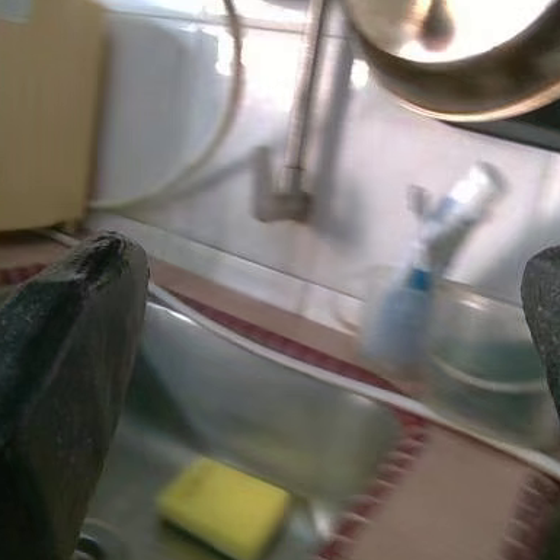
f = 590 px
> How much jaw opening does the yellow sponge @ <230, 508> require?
6.7 cm
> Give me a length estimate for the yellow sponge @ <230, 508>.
9.7 cm
